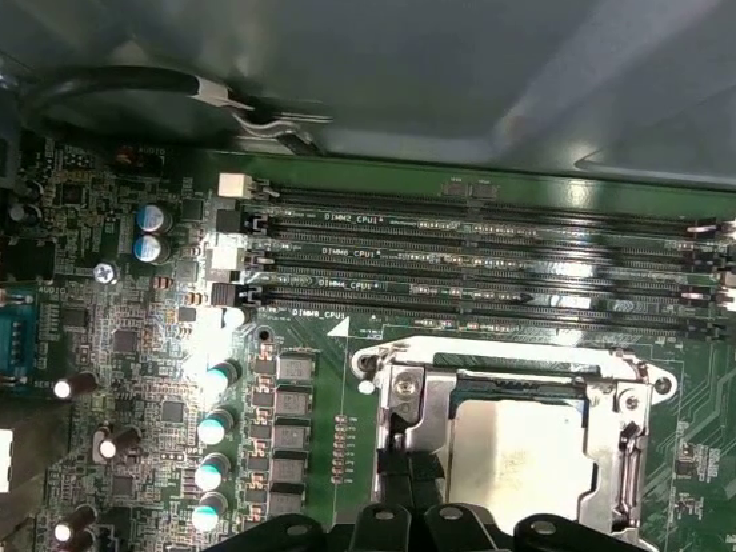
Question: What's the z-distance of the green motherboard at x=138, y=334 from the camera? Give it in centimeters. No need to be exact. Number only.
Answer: 17

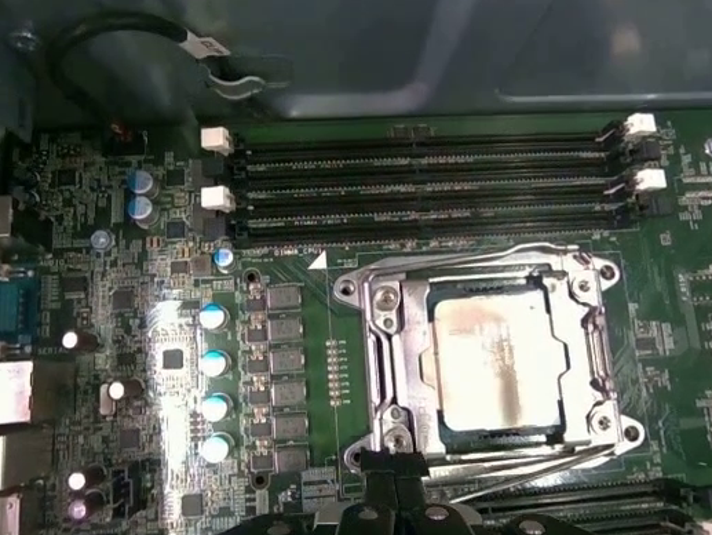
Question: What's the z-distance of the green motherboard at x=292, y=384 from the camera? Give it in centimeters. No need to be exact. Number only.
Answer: 18

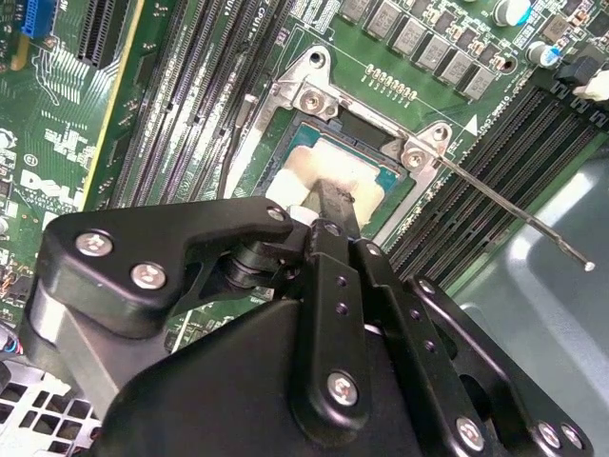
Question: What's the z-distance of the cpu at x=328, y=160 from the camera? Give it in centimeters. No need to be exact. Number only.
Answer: 15

